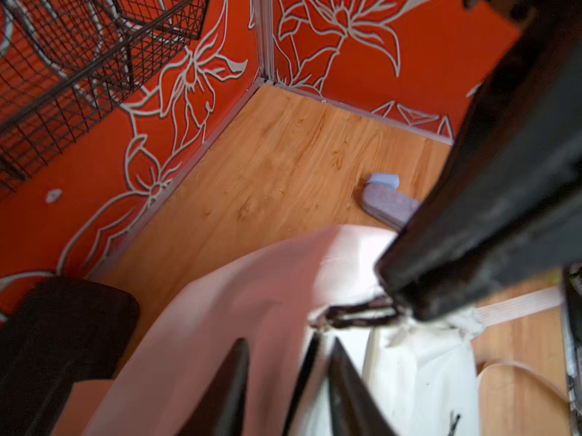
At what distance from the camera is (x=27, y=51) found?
250 millimetres

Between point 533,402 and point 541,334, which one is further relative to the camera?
point 541,334

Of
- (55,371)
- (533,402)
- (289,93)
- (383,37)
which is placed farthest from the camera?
(289,93)

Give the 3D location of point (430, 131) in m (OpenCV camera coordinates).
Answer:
(0.377, -0.219, 0.663)

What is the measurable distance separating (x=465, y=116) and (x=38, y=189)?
44.9cm

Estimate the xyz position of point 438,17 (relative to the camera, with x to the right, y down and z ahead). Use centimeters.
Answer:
(29.3, -37.3, 48.1)

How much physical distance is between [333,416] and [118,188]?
1.549ft

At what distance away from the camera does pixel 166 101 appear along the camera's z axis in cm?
44.4

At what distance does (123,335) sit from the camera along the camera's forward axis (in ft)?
1.129

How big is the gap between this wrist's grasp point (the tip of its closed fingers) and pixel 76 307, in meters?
0.372

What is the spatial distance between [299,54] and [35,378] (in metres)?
0.765

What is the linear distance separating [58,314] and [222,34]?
547 millimetres

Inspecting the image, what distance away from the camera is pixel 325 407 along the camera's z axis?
0.080m

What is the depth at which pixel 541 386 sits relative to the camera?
363mm

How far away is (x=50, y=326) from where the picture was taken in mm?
313

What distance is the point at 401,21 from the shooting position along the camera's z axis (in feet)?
1.673

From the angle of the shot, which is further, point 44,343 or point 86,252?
point 86,252

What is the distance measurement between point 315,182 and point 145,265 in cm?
35.2

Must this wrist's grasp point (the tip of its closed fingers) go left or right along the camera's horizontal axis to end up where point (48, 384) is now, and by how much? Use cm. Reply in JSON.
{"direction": "left", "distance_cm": 28.0}

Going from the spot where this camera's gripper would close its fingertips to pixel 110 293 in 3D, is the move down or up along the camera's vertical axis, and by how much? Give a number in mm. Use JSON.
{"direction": "down", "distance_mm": 51}

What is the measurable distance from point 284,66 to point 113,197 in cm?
55.2

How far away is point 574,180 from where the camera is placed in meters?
0.038

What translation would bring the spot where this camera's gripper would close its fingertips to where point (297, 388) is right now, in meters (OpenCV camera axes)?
(0.005, 0.002, -0.017)

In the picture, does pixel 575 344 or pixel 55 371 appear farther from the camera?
pixel 575 344

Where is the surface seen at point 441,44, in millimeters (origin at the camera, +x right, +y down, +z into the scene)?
(316, -343, 512)

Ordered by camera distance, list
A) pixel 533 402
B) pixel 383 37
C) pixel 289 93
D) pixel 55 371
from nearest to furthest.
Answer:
pixel 55 371 → pixel 533 402 → pixel 383 37 → pixel 289 93

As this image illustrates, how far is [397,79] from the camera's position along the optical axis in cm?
60.1
